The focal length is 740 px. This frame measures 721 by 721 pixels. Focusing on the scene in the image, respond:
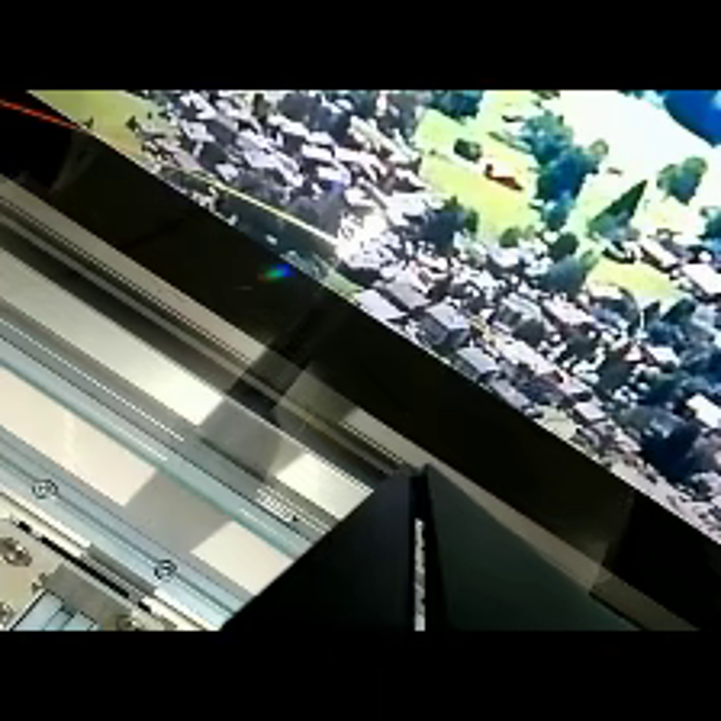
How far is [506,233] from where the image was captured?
0.667 ft

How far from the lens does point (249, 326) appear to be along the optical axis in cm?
25.0

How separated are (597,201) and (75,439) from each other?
22.1cm

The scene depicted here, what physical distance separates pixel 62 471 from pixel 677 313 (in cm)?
24.9

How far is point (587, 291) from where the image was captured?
205 mm

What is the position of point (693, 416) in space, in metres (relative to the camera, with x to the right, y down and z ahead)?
(0.111, 0.005, 0.215)

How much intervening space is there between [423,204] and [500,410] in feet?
0.23

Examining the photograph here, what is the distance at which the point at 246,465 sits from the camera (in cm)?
28.7

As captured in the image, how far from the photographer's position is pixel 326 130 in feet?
0.67

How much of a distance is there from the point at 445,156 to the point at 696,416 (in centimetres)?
10.5

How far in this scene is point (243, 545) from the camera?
12.27 inches

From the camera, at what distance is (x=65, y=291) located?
270 mm

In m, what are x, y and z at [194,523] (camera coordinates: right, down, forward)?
(-0.051, 0.052, 0.314)

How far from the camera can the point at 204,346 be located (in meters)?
0.26

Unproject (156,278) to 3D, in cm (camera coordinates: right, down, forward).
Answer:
(-5.4, -4.2, 25.3)

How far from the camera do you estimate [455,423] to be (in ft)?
0.80

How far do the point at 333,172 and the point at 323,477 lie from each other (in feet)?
0.38

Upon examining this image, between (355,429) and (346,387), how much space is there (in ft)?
0.06
